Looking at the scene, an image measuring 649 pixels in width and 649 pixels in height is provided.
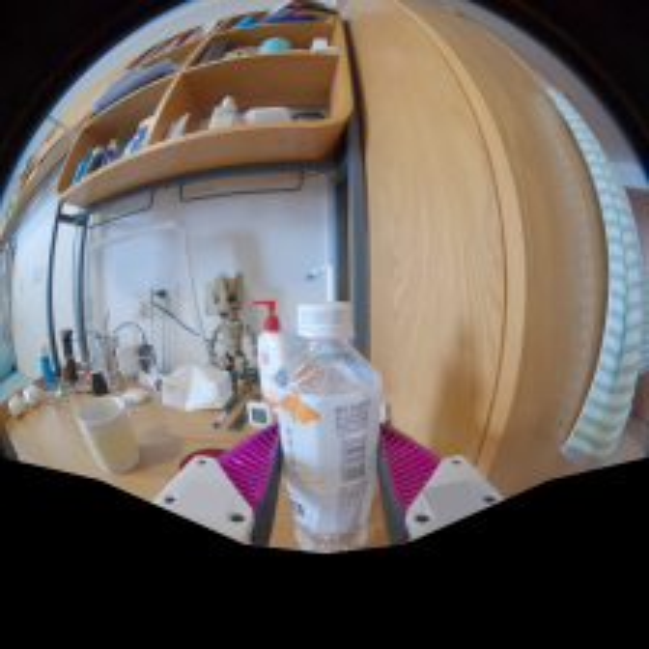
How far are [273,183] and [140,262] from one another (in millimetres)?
438

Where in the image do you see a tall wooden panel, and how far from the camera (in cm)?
(450,233), 20.1 cm

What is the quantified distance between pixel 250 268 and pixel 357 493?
1.944 ft

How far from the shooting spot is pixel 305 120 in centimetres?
34.6

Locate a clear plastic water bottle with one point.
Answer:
(325, 424)

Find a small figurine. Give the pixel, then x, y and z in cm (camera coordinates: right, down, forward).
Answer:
(227, 308), at (-18.9, -2.8, 46.0)

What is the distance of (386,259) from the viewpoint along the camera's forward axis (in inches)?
14.26

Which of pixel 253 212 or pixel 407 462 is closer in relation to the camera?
pixel 407 462

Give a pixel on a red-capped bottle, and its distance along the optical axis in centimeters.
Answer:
(268, 343), 40.8 centimeters

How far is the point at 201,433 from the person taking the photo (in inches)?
13.29

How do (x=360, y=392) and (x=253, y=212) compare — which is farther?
(x=253, y=212)

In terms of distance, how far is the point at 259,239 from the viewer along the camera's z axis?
60.8 centimetres

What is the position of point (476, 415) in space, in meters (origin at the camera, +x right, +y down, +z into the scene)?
(0.124, 0.076, 0.171)

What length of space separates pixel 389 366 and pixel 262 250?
433mm

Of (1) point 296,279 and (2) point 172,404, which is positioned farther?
(1) point 296,279

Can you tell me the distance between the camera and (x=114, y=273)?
21.69 inches

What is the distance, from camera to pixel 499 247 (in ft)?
0.46

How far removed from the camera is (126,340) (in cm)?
57.5

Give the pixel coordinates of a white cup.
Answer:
(108, 433)

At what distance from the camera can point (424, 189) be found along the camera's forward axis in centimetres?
23.2

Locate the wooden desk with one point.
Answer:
[59, 441]

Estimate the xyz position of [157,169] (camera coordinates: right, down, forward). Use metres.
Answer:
(-0.374, -0.342, 0.383)

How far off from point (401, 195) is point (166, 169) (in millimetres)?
500
